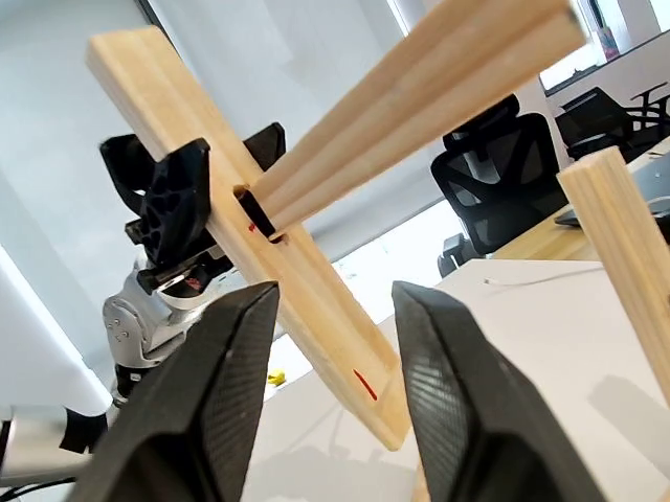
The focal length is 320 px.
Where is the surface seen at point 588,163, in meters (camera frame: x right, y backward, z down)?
(0.107, -0.134, -0.045)

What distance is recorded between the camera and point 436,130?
0.113m

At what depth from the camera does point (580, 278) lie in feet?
1.578

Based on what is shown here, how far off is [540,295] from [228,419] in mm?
548

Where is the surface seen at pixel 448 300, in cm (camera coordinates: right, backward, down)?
(2.8, -7.7, 0.8)

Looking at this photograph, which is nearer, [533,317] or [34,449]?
[34,449]

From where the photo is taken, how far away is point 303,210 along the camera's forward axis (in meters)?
0.168

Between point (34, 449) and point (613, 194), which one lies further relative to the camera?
point (34, 449)

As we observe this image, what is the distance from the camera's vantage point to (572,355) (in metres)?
0.360

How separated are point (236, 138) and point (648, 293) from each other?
233 millimetres

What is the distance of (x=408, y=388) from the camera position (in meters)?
0.087

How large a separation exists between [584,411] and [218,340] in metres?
0.364

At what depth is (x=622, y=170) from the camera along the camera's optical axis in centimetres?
13.6

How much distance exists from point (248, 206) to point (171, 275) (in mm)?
95

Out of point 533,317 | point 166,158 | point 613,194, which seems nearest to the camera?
point 613,194

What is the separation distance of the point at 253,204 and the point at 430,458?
0.496ft

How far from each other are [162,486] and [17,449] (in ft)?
1.185

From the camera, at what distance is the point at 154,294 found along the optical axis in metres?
0.251

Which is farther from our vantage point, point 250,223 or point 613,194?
point 250,223

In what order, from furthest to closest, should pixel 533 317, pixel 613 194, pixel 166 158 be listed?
pixel 533 317 → pixel 166 158 → pixel 613 194

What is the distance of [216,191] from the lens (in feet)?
0.581

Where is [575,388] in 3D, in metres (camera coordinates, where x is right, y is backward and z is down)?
(0.243, -0.321, 0.120)

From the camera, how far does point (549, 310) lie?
0.451 meters
